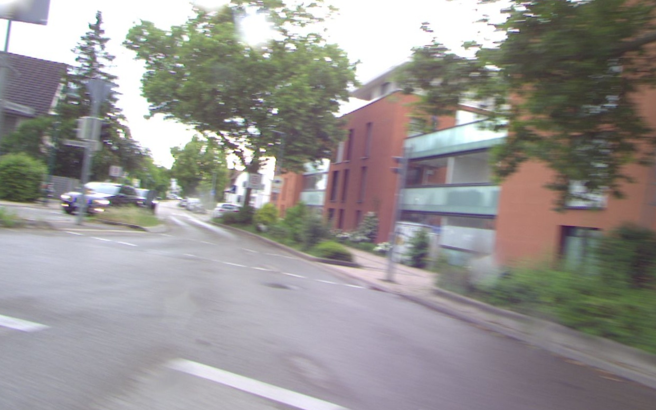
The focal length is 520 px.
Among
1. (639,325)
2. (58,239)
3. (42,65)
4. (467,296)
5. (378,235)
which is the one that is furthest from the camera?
(42,65)

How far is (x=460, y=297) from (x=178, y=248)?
761cm

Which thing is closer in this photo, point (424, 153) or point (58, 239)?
point (58, 239)

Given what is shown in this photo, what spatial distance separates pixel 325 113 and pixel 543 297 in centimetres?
2165

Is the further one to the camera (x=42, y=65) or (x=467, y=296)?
(x=42, y=65)

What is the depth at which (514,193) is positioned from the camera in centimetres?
1910

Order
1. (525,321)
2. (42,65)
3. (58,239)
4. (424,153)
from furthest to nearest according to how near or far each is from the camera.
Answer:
(42,65)
(424,153)
(58,239)
(525,321)

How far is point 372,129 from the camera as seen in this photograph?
34090 millimetres

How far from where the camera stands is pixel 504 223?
64.0 feet

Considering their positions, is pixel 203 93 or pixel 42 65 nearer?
pixel 203 93

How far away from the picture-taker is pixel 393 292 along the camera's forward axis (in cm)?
1060

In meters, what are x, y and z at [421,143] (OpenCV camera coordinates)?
(5.24, -3.30, 28.65)

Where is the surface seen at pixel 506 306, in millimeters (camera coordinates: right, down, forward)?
(2838, 1545, 8084)

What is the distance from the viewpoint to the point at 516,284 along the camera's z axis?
25.8 ft

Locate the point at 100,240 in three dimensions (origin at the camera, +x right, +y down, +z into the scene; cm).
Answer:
(-531, 79, 1261)

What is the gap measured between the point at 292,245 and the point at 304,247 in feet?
8.04

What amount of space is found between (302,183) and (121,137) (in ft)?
56.2

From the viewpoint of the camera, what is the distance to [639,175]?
13.9 metres

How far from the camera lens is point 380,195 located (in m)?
31.5

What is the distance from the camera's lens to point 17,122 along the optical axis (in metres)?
45.6

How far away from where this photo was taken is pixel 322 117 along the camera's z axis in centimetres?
2796

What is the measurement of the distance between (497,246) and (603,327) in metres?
13.5

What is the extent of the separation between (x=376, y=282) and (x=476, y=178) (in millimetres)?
15625
